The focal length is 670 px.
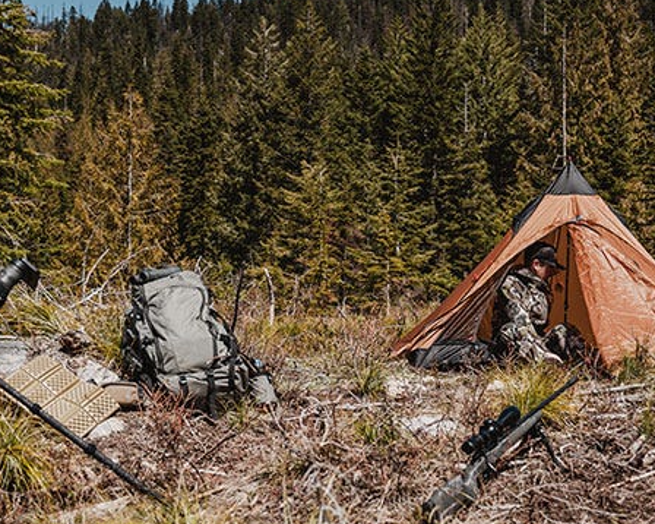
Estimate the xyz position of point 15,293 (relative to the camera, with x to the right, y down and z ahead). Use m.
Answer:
(-3.21, 0.32, 6.77)

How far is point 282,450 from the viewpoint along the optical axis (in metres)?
4.18

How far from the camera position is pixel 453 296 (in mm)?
7652

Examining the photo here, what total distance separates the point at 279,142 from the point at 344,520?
30.2m

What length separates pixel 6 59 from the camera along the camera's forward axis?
14.5 m

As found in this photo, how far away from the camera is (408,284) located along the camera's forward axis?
2331cm

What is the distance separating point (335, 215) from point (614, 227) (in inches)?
690

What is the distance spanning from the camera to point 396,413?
4.93 metres

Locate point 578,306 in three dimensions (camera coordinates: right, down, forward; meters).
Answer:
(2.71, 0.50, 7.44)

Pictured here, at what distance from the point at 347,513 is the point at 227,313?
4.52 m

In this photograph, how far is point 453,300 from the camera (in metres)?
7.57

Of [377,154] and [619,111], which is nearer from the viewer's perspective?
[619,111]

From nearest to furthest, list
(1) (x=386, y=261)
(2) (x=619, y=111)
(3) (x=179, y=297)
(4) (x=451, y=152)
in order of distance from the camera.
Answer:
(3) (x=179, y=297) → (1) (x=386, y=261) → (2) (x=619, y=111) → (4) (x=451, y=152)

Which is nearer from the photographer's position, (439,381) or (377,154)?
(439,381)

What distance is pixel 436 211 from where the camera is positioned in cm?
3009

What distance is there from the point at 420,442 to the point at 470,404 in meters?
0.70

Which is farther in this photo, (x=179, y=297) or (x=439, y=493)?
(x=179, y=297)

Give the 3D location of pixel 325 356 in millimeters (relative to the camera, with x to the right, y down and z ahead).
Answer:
(-24, 930, 6557)

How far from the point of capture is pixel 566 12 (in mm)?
30918

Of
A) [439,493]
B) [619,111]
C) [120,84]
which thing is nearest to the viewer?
[439,493]

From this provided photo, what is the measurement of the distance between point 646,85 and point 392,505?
122 ft

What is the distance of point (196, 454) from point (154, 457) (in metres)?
0.27

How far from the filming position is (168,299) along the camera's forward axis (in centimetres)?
514
